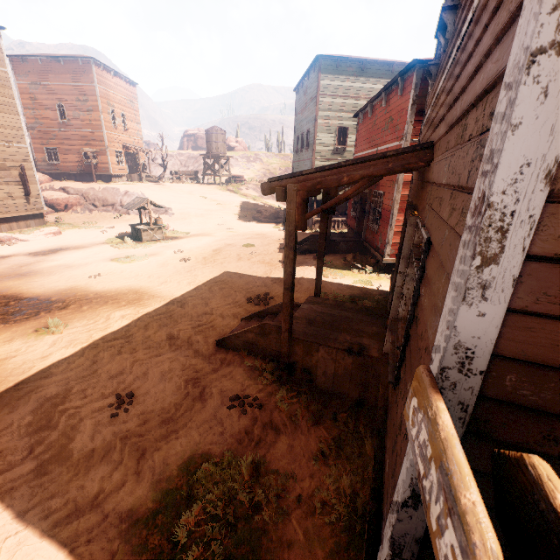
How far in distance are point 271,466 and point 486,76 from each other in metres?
4.55

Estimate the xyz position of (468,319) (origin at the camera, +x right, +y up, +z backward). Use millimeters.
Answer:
(771, -163, -1146)

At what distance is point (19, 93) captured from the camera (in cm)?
2762

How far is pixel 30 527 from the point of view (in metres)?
3.15

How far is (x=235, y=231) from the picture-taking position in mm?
19594

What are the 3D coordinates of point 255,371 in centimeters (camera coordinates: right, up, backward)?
(-50, -189, -579)

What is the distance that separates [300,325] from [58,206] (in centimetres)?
2755

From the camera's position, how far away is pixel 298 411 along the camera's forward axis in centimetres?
474

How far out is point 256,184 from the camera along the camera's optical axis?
3978cm

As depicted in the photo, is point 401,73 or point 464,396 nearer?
point 464,396

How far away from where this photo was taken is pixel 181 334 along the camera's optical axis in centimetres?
694

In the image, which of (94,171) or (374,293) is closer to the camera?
(374,293)

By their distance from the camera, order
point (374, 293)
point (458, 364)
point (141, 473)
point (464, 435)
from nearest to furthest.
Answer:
1. point (458, 364)
2. point (464, 435)
3. point (141, 473)
4. point (374, 293)

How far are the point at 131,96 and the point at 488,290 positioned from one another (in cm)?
4280

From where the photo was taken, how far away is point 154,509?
336 centimetres

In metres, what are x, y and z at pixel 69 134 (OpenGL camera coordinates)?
(-21.64, 14.98, -28.80)

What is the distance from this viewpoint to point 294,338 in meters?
5.20

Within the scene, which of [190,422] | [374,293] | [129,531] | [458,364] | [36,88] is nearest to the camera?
[458,364]

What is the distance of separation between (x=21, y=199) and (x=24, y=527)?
70.5 feet

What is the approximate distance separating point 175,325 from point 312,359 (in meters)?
4.03

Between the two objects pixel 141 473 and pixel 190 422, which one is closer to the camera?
pixel 141 473

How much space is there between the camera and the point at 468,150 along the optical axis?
1.46 meters

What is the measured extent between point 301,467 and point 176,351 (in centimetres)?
374
